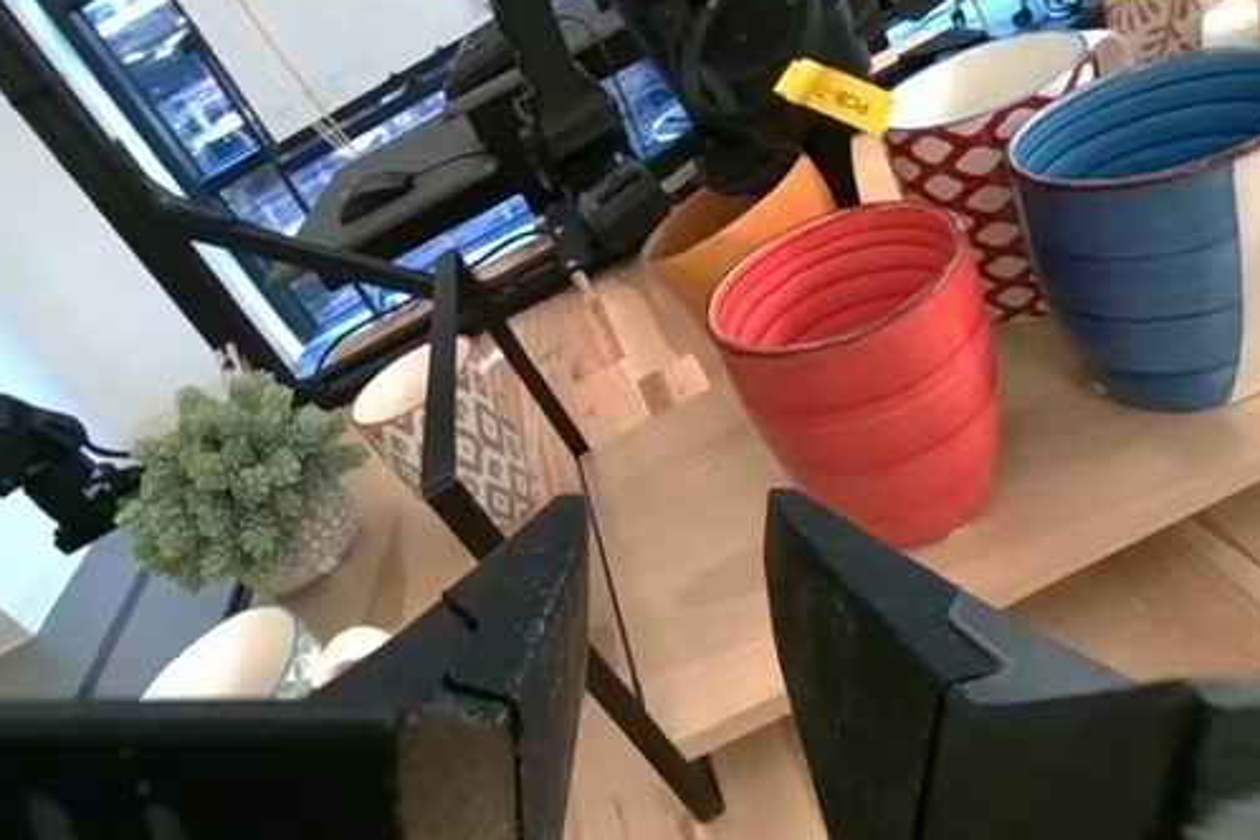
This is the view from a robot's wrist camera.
With two side-by-side cameras at this spot, which would have the bigger pixel offset between views: the red mug at pixel (818, 304) or the green spiky plant ball?
Answer: the red mug
If a ripple spread out evenly in all directions from the camera, which object would it pass first, the green spiky plant ball or the blue-rimmed mug at pixel (1182, 191)?
Answer: the blue-rimmed mug
Camera's view: is leftward or rightward the way to push the red mug at pixel (818, 304) so it ends up touching the green spiky plant ball?
Answer: leftward
The green spiky plant ball should sit in the middle of the final image. Adding canvas is not allowed, only trimming: which side, left or right?
Answer: right
If the gripper were directly over the red mug at pixel (818, 304) but should be over the blue-rimmed mug at pixel (1182, 191), which way should it shift to correct the error, right or left?
Answer: right
To drag a selection box from the center of the red mug at pixel (818, 304) to the center of the green spiky plant ball in top-origin pixel coordinates, would the y displacement be negative or positive?
Answer: positive
